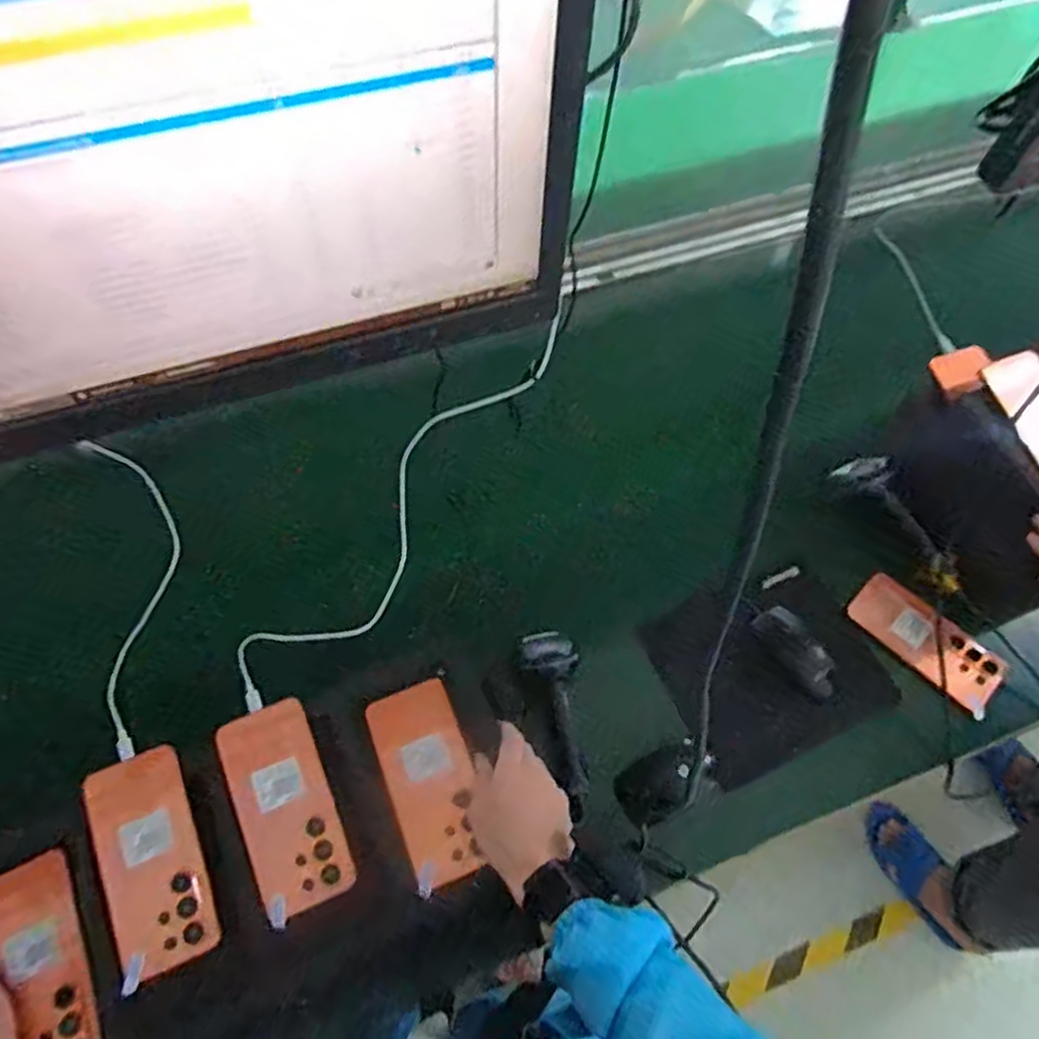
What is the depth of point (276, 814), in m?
0.595
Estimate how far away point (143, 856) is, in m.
0.572
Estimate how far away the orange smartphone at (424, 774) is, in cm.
61.6
